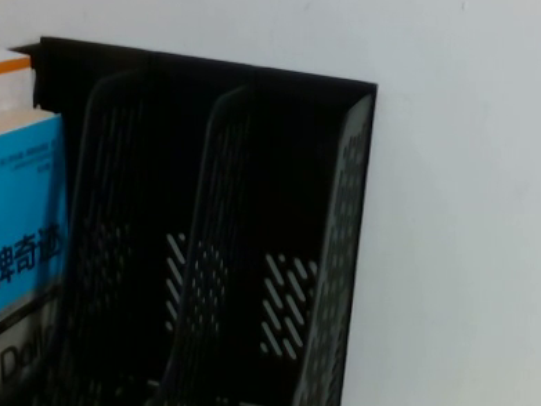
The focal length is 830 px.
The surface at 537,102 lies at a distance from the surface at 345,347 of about twenty centimetres.
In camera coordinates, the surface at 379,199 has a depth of fifty-three centimetres.
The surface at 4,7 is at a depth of fifty-eight centimetres.
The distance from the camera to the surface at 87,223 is fifty-one centimetres.
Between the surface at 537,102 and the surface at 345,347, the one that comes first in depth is the surface at 537,102.
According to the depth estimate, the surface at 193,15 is fifty-three centimetres from the camera.
